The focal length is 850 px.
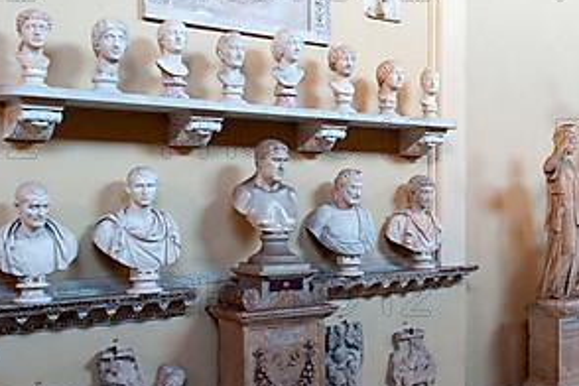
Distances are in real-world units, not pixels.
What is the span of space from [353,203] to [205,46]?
1.44 meters

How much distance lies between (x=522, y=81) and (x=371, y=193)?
2.20 m

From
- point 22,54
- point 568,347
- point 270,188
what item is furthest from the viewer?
point 568,347

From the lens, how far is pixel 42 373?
4.76m

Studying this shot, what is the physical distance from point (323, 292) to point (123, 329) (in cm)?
125

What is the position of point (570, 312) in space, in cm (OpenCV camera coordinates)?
(227, 96, 668)

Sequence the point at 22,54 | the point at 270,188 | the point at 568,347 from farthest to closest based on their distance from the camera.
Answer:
the point at 568,347 → the point at 270,188 → the point at 22,54

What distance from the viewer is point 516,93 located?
7.44m

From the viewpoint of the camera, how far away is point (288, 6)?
226 inches

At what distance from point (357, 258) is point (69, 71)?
2.26m

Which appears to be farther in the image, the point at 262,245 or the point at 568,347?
the point at 568,347

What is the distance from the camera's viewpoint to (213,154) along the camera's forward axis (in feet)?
17.9

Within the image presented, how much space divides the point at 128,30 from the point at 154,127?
1.93 feet

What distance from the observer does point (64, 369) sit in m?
4.83

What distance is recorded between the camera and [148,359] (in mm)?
5123

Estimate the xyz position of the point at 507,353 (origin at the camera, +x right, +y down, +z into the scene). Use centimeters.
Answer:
(191, 141, 730)

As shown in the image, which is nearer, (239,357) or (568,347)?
(239,357)

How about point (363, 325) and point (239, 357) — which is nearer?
point (239, 357)

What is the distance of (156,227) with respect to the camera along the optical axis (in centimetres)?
498

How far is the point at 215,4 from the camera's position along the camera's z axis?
5.42 m

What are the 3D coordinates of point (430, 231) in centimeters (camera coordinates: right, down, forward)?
(104, 28, 617)

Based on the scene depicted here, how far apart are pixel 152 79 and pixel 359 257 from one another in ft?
6.11

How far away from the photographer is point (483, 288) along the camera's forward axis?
7.15 m
